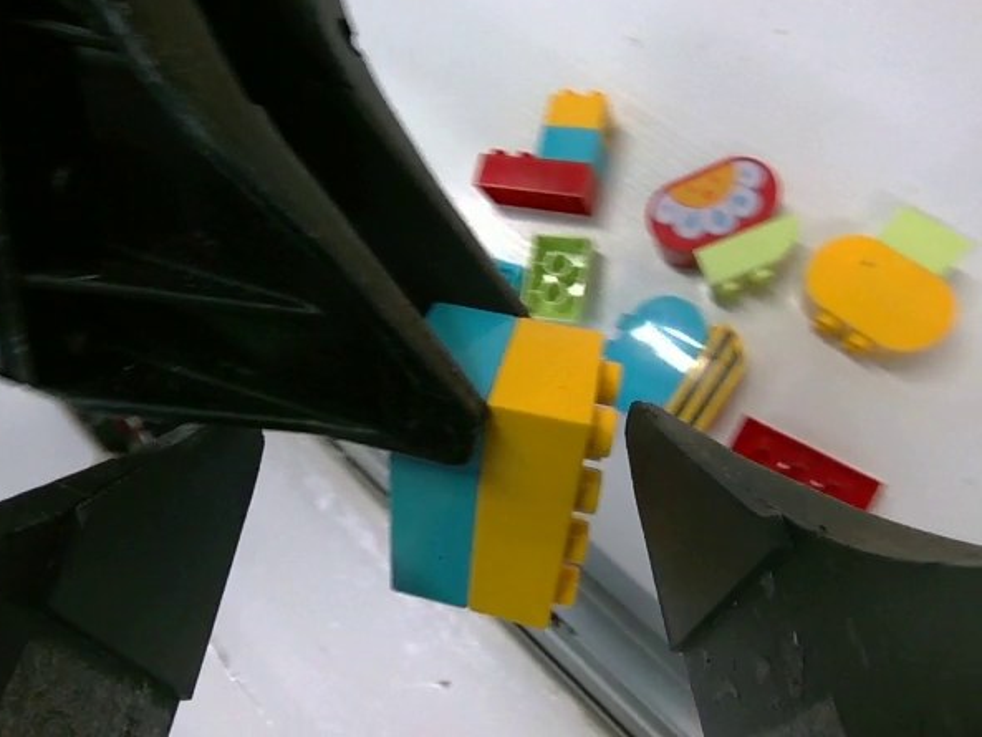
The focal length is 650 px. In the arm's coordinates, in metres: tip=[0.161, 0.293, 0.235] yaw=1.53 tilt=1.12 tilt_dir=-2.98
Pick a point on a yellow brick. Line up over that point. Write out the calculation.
Yellow brick: pixel (548, 426)
Going straight down, the gripper lands at: (441, 418)
Error right in the image ≈ 0.029 m
Error up in the image ≈ -0.004 m
Image right, in the arm's axes = (cos(yaw), sin(yaw)) = (cos(1.53), sin(1.53)) = (0.041, 0.999)
Image up, in the arm's axes = (-sin(yaw), cos(yaw)) = (-0.999, 0.041)
Move = error right × image right + error up × image up = 0.029 × (0.041, 0.999) + (-0.004) × (-0.999, 0.041) = (0.005, 0.029) m
Target = tip + move = (0.161, 0.293) + (0.005, 0.029) = (0.166, 0.322) m
Length of the move = √(0.005² + 0.029²) = 0.029 m
Already lined up (within 0.02 m)? 0.029 ≥ 0.02, so no
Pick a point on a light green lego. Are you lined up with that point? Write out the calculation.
Light green lego: pixel (913, 232)
Going straight down, the gripper lands at: (441, 418)
Error right in the image ≈ 0.142 m
Error up in the image ≈ 0.092 m
Image right, in the arm's axes = (cos(yaw), sin(yaw)) = (cos(1.53), sin(1.53)) = (0.041, 0.999)
Image up, in the arm's axes = (-sin(yaw), cos(yaw)) = (-0.999, 0.041)
Move = error right × image right + error up × image up = 0.142 × (0.041, 0.999) + 0.092 × (-0.999, 0.041) = (-0.086, 0.146) m
Target = tip + move = (0.161, 0.293) + (-0.086, 0.146) = (0.075, 0.439) m
Length of the move = √((-0.086)² + 0.146²) = 0.169 m
Lined up (within 0.02 m)? 0.169 ≥ 0.02, so no
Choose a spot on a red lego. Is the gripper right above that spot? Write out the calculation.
Red lego: pixel (759, 443)
Going straight down, the gripper lands at: (441, 418)
Error right in the image ≈ 0.072 m
Error up in the image ≈ 0.001 m
Image right, in the arm's axes = (cos(yaw), sin(yaw)) = (cos(1.53), sin(1.53)) = (0.041, 0.999)
Image up, in the arm's axes = (-sin(yaw), cos(yaw)) = (-0.999, 0.041)
Move = error right × image right + error up × image up = 0.072 × (0.041, 0.999) + 0.001 × (-0.999, 0.041) = (0.002, 0.072) m
Target = tip + move = (0.161, 0.293) + (0.002, 0.072) = (0.163, 0.365) m
Length of the move = √(0.002² + 0.072²) = 0.072 m
Lined up (within 0.02 m)? 0.072 ≥ 0.02, so no
